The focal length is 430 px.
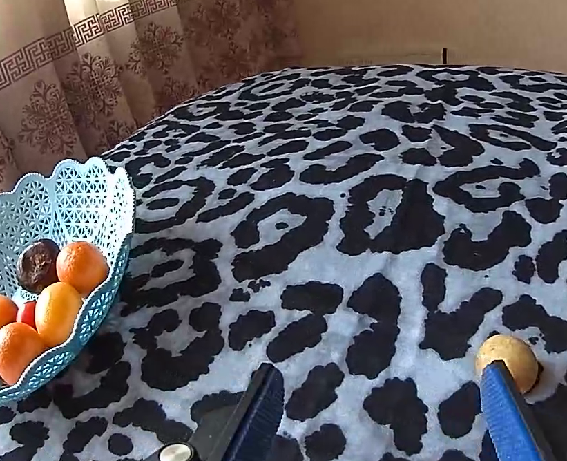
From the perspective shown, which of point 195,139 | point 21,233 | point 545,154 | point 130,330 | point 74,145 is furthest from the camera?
point 74,145

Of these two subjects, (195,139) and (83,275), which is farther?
(195,139)

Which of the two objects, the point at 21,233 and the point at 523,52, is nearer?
the point at 21,233

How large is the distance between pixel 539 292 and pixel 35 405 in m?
0.307

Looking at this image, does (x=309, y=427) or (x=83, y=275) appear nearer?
(x=309, y=427)

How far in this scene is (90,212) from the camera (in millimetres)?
328

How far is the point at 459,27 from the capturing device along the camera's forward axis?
1.351 meters

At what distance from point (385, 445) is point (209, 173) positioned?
0.890ft

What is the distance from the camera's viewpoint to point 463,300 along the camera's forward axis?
202 millimetres

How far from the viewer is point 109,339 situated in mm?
251

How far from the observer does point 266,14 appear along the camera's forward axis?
1.513 m

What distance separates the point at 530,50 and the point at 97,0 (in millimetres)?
1395

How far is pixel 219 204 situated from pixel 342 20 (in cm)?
146.8

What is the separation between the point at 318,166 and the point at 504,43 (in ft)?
4.592

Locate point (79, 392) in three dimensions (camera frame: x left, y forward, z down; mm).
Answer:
(129, 224, 92)

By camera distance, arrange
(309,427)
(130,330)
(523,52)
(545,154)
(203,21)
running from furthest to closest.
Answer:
1. (523,52)
2. (203,21)
3. (545,154)
4. (130,330)
5. (309,427)

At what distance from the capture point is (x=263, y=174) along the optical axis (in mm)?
339

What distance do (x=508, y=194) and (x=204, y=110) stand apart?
1.196 feet

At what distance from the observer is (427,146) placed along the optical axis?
31.8cm

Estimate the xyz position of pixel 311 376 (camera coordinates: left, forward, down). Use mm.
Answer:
(-12, 195, 69)

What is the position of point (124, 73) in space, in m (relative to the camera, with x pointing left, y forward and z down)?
(0.376, 0.880, -0.353)

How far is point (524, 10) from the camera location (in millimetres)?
1197

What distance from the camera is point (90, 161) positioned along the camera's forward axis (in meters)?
0.319
